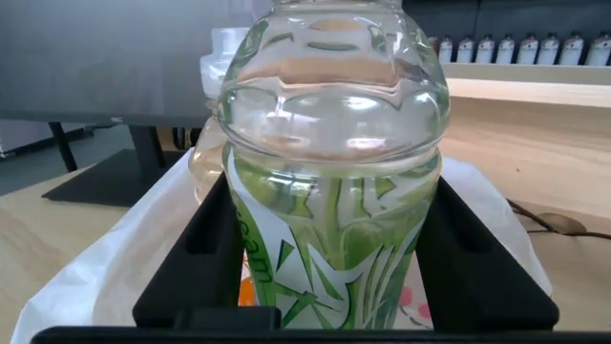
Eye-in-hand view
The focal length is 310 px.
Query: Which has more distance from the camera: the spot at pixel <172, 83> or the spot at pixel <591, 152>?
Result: the spot at pixel <172, 83>
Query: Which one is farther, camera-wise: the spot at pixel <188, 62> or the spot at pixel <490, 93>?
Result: the spot at pixel <188, 62>
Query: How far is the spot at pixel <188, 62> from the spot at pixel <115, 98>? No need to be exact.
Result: 14 centimeters
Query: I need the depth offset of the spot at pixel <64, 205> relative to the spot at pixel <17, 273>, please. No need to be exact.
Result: 13 centimeters
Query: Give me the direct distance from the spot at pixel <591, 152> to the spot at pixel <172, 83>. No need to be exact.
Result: 52 centimeters
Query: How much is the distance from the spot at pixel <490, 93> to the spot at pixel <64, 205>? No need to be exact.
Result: 57 centimeters
